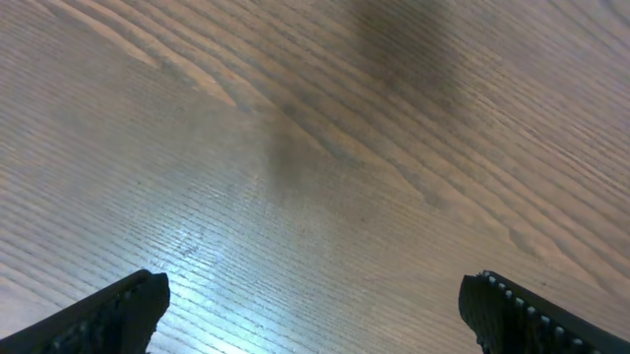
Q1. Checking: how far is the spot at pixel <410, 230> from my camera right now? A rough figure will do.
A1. It's 25cm away.

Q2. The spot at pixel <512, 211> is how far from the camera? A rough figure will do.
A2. The depth is 26cm.

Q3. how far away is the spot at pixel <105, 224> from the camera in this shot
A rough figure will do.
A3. Maybe 22cm.

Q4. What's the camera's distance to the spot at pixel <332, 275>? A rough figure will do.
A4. Somewhere near 24cm.

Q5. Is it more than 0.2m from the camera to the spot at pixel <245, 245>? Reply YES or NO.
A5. YES

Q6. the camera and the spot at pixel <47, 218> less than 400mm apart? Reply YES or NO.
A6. YES

